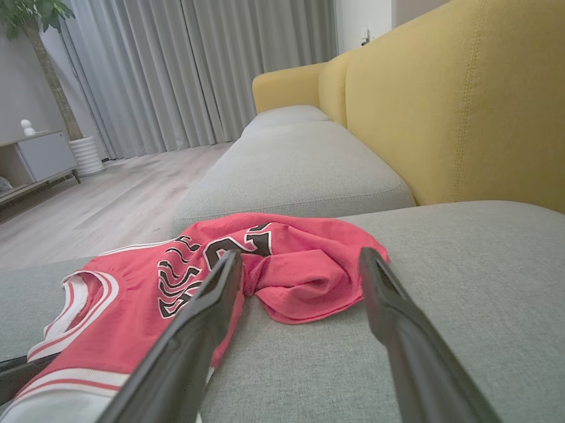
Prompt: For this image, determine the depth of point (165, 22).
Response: 3.165 meters

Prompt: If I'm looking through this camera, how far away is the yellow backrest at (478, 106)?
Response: 0.469 meters

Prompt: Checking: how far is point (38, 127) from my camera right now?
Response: 2.799 meters

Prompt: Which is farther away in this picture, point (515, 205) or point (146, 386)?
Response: point (515, 205)

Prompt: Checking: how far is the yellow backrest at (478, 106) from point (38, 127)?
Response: 3.530 meters

